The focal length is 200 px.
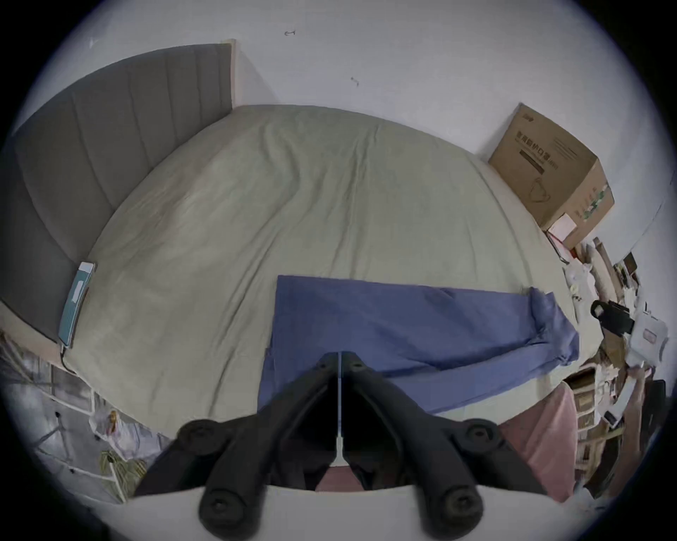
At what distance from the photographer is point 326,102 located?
29.21 inches

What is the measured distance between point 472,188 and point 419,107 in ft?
1.94

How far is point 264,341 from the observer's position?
0.20 metres

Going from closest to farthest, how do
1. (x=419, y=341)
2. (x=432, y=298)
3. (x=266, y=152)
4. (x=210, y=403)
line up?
(x=210, y=403) → (x=419, y=341) → (x=432, y=298) → (x=266, y=152)

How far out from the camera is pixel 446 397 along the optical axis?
0.613 ft

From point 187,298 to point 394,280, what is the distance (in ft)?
0.90

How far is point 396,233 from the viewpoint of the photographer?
32.2cm

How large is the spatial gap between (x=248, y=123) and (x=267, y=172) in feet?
1.30

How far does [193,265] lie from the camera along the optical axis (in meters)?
0.22

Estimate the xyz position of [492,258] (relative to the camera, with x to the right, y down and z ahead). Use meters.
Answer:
(0.331, -0.028, 0.351)

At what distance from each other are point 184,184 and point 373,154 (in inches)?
18.49

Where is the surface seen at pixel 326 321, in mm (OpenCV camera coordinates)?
(-14, 57, 222)

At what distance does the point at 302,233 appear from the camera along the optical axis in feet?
0.93

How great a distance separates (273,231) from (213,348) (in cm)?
17.5

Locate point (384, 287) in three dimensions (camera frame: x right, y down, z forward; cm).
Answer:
(6.0, 2.1, 26.0)

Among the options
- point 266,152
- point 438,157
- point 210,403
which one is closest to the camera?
point 210,403

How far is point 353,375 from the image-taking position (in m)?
0.08

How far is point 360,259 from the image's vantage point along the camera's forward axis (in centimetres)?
27.8

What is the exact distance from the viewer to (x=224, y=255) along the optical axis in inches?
9.51

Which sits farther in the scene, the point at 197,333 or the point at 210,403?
the point at 197,333

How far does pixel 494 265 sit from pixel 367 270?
11.78 inches

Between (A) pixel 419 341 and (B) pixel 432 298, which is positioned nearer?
(A) pixel 419 341

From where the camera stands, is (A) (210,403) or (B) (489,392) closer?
(A) (210,403)
